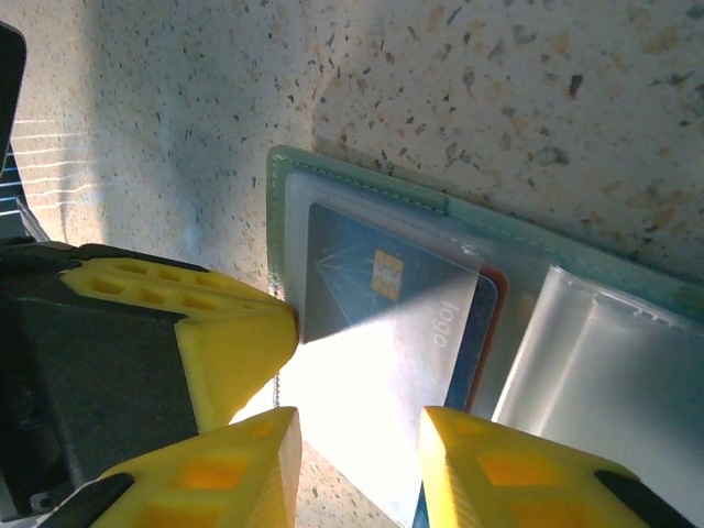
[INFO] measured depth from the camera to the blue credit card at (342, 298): 11.6 cm.
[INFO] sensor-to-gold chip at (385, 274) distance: 10.2 cm.
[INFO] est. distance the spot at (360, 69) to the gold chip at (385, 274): 4.9 cm.
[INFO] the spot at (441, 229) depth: 9.0 cm.
